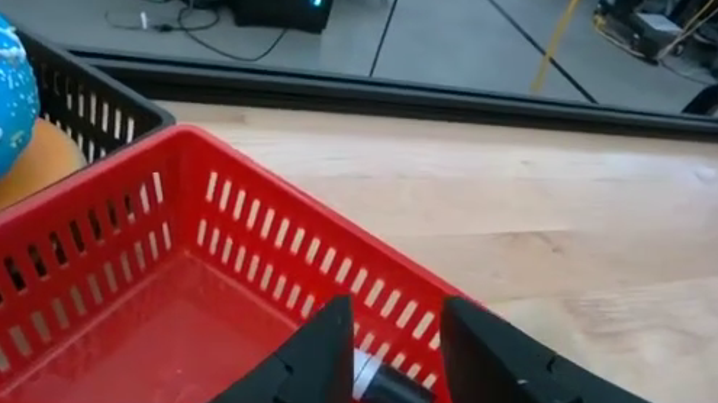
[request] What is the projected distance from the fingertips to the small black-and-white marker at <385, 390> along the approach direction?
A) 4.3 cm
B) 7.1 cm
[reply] A
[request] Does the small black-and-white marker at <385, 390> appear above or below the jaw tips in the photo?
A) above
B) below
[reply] B
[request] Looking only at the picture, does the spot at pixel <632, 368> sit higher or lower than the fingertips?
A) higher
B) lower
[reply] B
